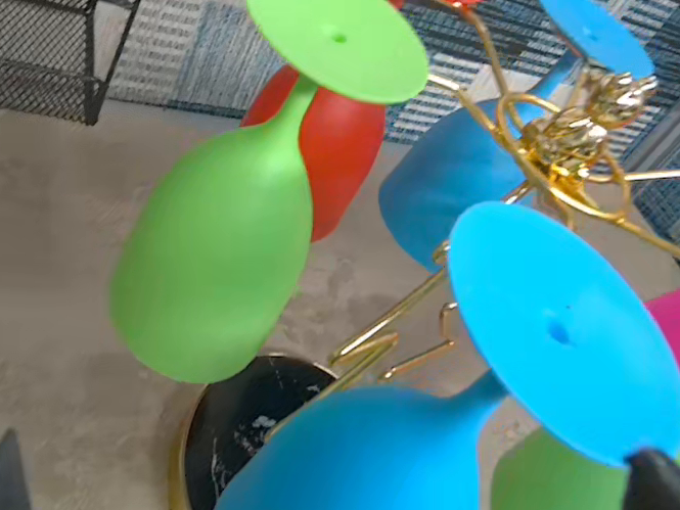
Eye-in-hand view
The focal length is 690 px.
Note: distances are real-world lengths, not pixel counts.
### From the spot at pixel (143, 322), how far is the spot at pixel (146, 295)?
0.5 inches.

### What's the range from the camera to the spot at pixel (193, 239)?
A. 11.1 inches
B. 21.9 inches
A. 11.1 inches

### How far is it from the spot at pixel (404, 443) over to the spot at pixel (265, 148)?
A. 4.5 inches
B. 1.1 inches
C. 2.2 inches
A. 4.5 inches

